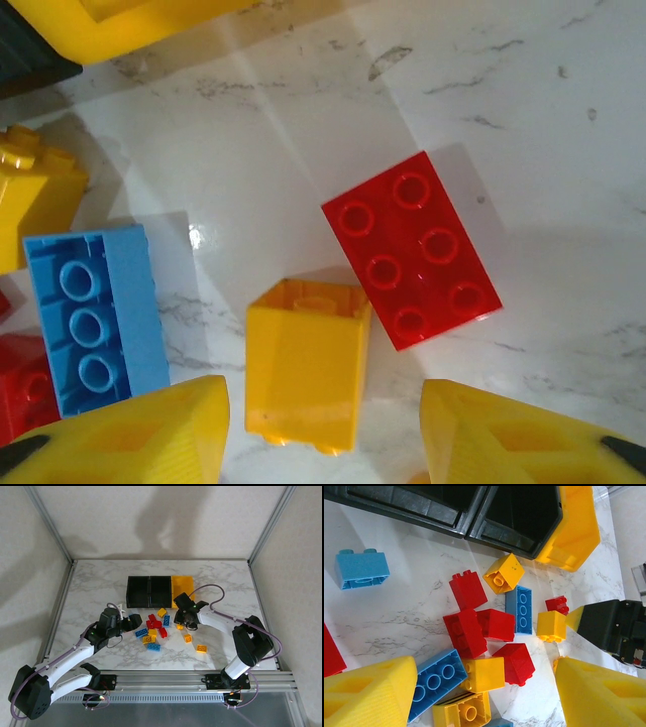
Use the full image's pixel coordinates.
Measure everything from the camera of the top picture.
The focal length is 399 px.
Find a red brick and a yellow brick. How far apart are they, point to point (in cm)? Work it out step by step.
Red brick: at (411, 265), depth ≈ 10.7 cm
Yellow brick: at (308, 364), depth ≈ 10.6 cm
Gap in the image plane ≈ 3.8 cm
Depth gap = 10.7 − 10.6 = 0.1 cm
Straight-line distance = √(gap in the image plane² + depth gap²) = √(3.8² + 0.1²) = 3.8 cm
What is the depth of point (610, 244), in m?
0.115
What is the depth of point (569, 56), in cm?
10.9
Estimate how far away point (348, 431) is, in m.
0.107
